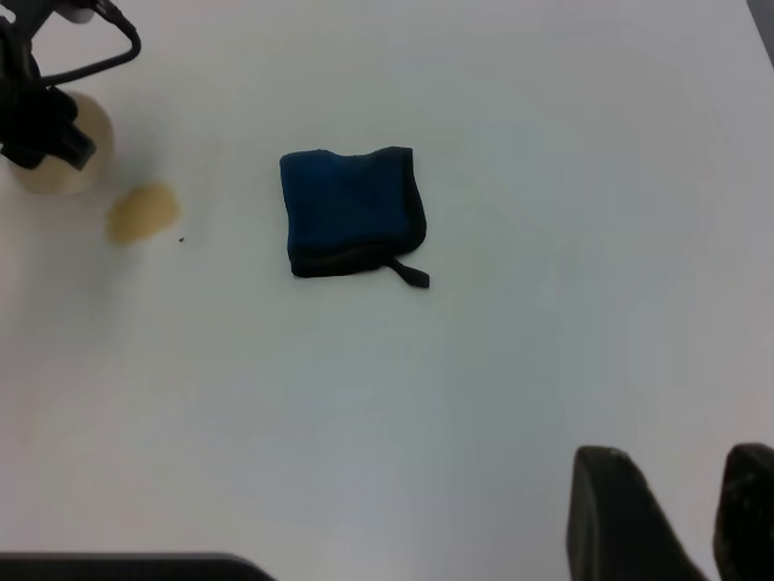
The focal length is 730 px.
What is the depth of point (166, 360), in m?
0.527
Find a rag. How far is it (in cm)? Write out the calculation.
Position in the image: (351, 208)
Edges: (288, 224), (424, 216)
Span in the image = sqrt((424 - 288)^2 + (224 - 216)^2) = 136 px
Physical span: about 10.6 cm
Depth = focal length * physical span / span in the image = 730 * 10.6 / 136 = 56.9 cm
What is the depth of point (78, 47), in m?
0.726
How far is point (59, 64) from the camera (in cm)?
71.3
